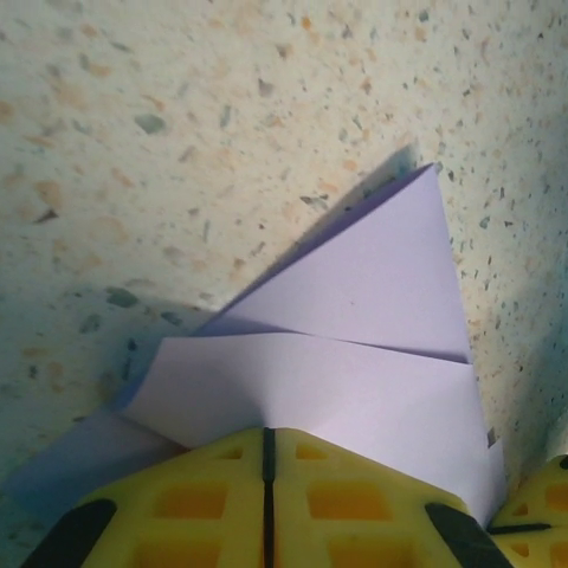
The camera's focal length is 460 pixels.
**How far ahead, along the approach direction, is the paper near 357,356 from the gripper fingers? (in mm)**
17 millimeters

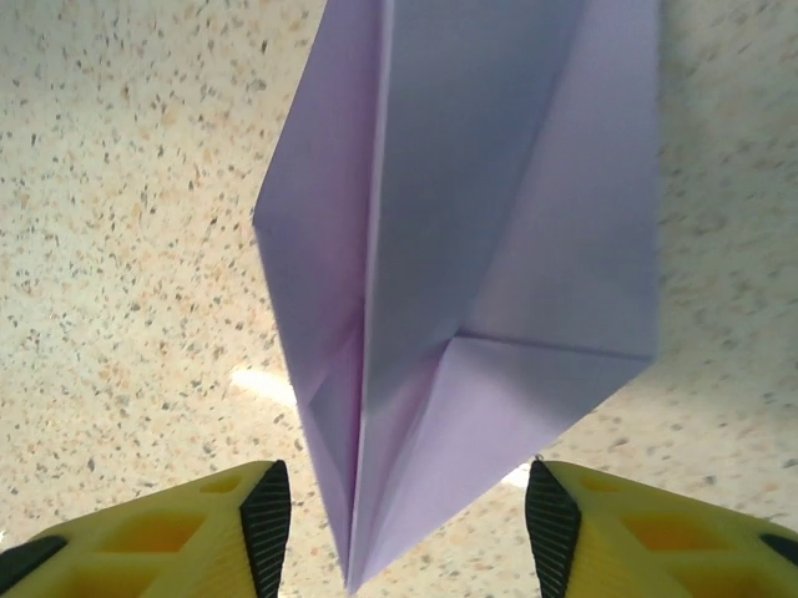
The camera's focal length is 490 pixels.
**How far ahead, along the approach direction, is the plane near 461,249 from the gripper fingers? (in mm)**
62 millimeters

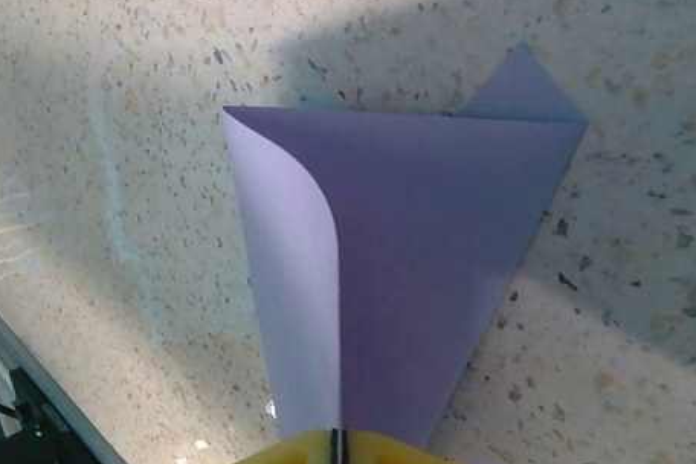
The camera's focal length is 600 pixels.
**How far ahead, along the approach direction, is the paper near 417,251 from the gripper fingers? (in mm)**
26 millimeters

